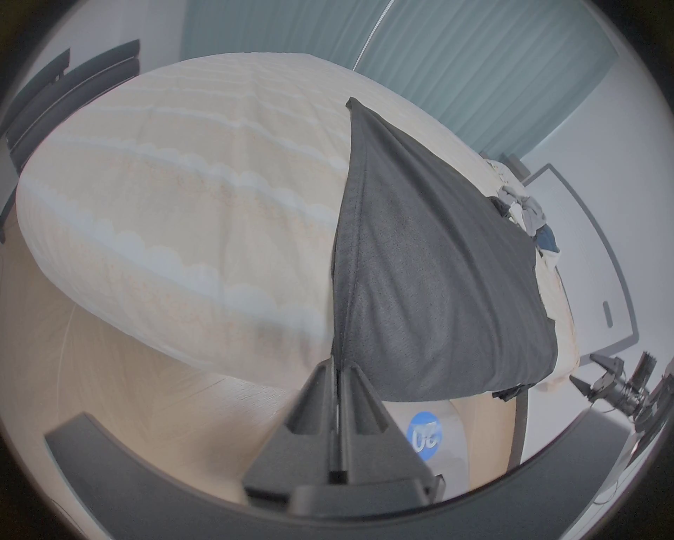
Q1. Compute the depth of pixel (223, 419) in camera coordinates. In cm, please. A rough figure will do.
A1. 31 cm.

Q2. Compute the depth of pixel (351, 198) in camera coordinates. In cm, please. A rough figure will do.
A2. 14 cm.

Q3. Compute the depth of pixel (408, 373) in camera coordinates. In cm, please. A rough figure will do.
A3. 11 cm.

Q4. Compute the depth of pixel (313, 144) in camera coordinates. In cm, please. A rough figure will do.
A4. 17 cm.

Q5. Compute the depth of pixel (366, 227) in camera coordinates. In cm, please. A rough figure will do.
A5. 13 cm.

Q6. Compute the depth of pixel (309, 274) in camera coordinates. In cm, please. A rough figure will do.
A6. 11 cm.

